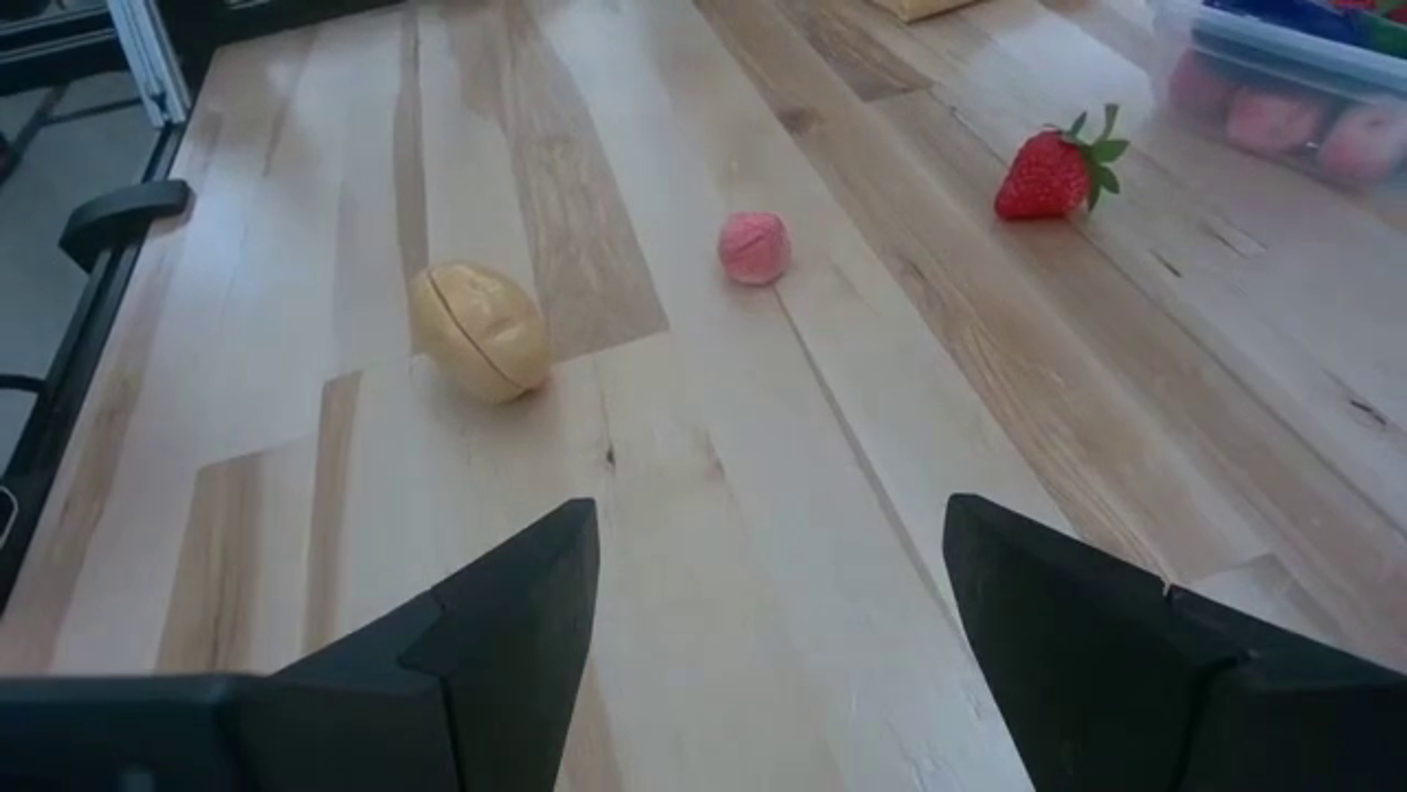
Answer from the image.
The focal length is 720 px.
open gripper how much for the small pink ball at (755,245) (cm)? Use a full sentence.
The span of the small pink ball at (755,245) from edge to edge is 3 centimeters.
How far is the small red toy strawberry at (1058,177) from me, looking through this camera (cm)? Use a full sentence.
The small red toy strawberry at (1058,177) appears at a camera distance of 27 centimeters.
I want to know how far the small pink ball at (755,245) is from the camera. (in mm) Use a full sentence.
In camera coordinates, the small pink ball at (755,245) has a depth of 271 millimeters.
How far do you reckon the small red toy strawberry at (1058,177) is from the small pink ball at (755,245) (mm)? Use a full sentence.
The direct distance between the small red toy strawberry at (1058,177) and the small pink ball at (755,245) works out to 119 millimeters.
